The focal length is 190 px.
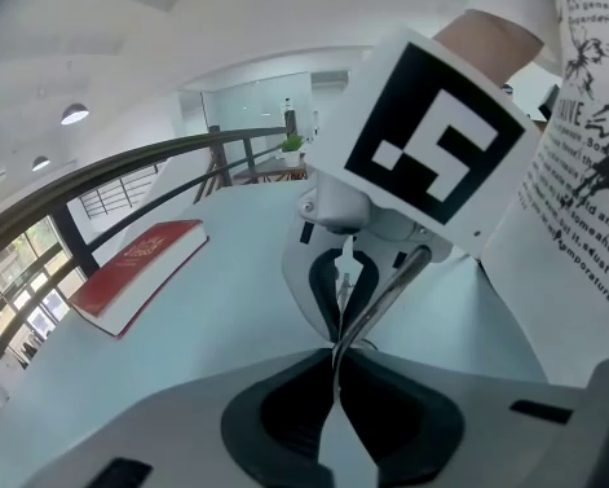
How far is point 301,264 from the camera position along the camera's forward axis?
0.146m

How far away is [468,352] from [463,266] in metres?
0.162

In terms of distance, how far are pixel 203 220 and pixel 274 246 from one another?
0.317 metres

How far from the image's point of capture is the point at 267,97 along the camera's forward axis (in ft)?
14.047

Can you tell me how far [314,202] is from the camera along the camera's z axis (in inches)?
4.81

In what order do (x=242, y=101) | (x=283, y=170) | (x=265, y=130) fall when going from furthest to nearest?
(x=242, y=101), (x=265, y=130), (x=283, y=170)

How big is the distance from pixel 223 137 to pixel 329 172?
142.5 centimetres

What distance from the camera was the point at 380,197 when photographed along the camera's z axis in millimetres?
96

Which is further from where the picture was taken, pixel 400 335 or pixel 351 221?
pixel 400 335

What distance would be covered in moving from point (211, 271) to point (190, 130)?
564.9 cm

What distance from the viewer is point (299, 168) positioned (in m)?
1.202

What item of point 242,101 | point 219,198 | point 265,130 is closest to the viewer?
point 219,198

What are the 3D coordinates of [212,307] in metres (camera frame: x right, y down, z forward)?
(-0.132, 0.088, 0.262)

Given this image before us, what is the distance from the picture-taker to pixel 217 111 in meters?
4.623

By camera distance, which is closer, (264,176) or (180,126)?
(264,176)

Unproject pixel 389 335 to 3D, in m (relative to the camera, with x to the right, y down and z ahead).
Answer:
(0.090, 0.100, 0.183)

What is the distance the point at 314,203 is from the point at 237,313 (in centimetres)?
19.6

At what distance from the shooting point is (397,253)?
12.9 cm

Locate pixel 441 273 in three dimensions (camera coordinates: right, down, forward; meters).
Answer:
(0.205, 0.044, 0.246)

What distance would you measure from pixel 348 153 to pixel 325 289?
108 millimetres

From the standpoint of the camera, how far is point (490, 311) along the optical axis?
0.560 feet

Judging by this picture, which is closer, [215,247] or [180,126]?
[215,247]

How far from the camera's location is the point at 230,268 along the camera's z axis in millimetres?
336
